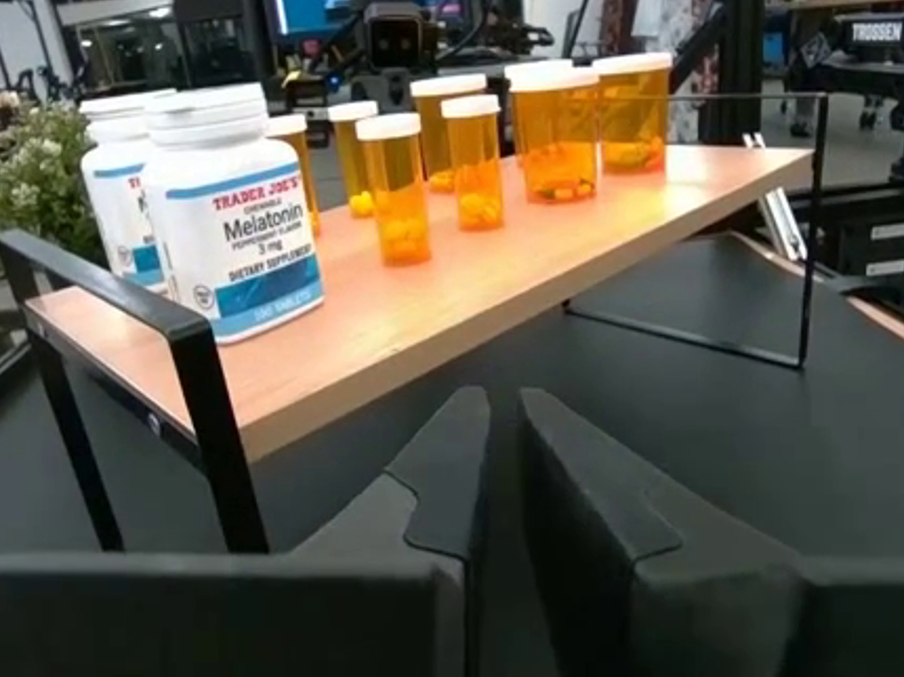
Scanning the photo from right to left, which object comes up first: the white cap located at (394, 125) or the white bottle located at (221, 173)?
the white cap
In a selfie-style mirrored version of this photo, is the white bottle located at (221, 173) on the right side?
yes
